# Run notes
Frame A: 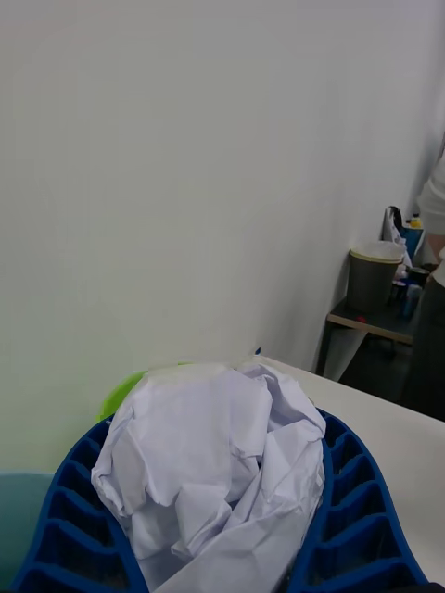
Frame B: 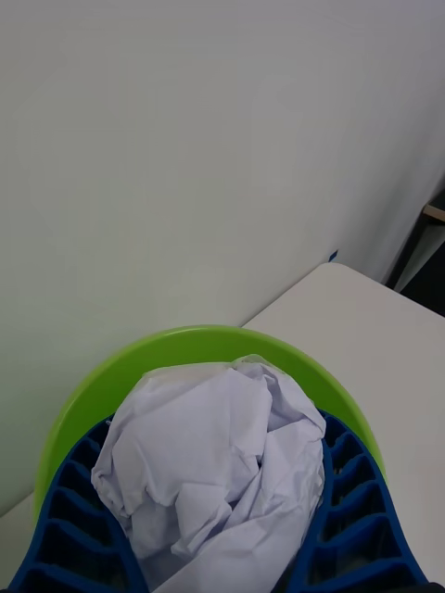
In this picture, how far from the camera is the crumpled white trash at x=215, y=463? 0.087 m.
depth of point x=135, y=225 0.284 m.
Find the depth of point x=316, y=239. 0.582 m.
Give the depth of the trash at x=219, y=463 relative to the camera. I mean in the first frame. 0.087 m.
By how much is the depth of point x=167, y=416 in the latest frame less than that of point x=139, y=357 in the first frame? 0.435 m.
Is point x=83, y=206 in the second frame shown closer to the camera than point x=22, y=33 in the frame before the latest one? Yes.
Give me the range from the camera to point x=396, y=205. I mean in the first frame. 2.172 m.
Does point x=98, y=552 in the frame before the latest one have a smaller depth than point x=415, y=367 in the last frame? Yes.
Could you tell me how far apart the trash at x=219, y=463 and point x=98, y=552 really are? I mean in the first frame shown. 0.032 m.
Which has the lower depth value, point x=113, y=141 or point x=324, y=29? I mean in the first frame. Point x=113, y=141.
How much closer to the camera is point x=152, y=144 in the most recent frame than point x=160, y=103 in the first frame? 0.177 m.
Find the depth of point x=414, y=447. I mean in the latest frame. 0.420 m.
